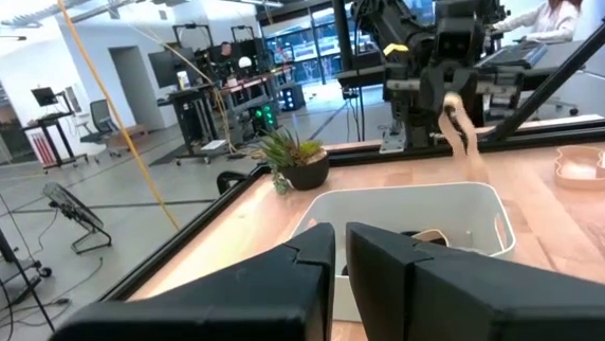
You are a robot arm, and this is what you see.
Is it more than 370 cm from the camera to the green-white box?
no green-white box in view
